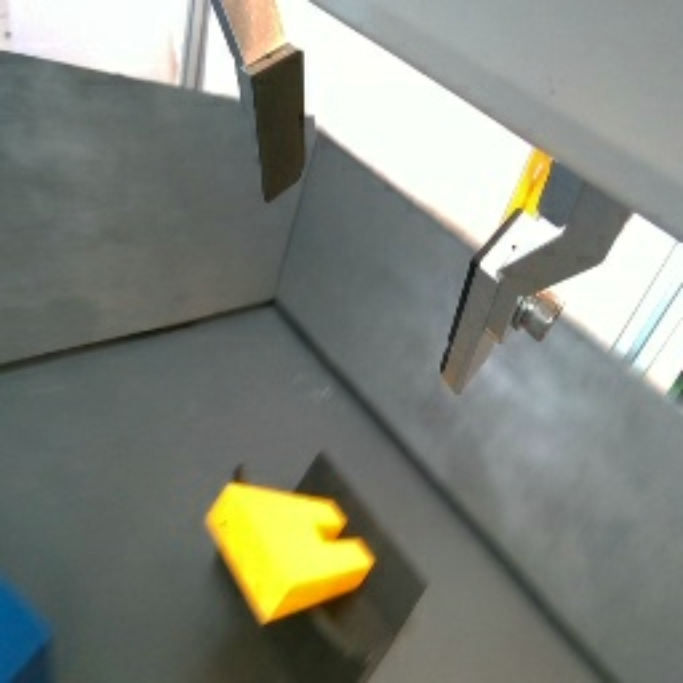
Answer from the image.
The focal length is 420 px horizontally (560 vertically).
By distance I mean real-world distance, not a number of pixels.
Straight-line distance, the spot at pixel column 358, row 545 to the spot at pixel column 140, row 118: 39.7 centimetres.
The depth at the spot at pixel column 401, row 350 is 49.7 centimetres.
The spot at pixel column 140, row 118 lies at roughly 44.7 centimetres from the camera.
The range from the camera to the spot at pixel column 305, row 641 is 25.4 centimetres.
The front-to-back separation from the spot at pixel column 358, row 545 back to the spot at pixel column 465, row 206 is 27.4 centimetres.
Along the camera's viewing axis, the spot at pixel column 20, row 204 is 36.5 centimetres out.
The picture puts the spot at pixel column 78, row 188 at a depth of 40.0 centimetres.
